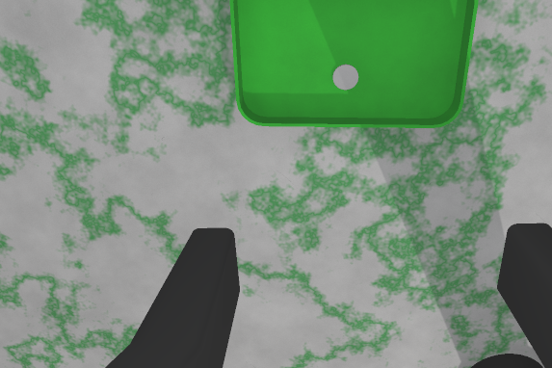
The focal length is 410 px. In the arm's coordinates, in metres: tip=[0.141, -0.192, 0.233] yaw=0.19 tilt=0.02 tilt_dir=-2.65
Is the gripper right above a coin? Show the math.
Coin: at (345, 76)
Where the gripper would land: (334, 58)
Offset right in the picture ≈ 0.008 m
Offset up in the picture ≈ -0.014 m
Picture right, in the arm's axes = (cos(yaw), sin(yaw)) = (cos(0.19), sin(0.19)) = (0.982, 0.189)
Picture up, in the arm's axes = (-sin(yaw), cos(yaw)) = (-0.189, 0.982)
Move = offset right × picture right + offset up × picture up = 0.008 × (0.982, 0.189) + (-0.014) × (-0.189, 0.982) = (0.011, -0.012) m
Target = tip + move = (0.141, -0.192) + (0.011, -0.012) = (0.152, -0.204) m
Distance to move = √(0.011² + (-0.012)²) = 0.016 m
Lined up (within 0.02 m)? 0.016 < 0.02, so yes
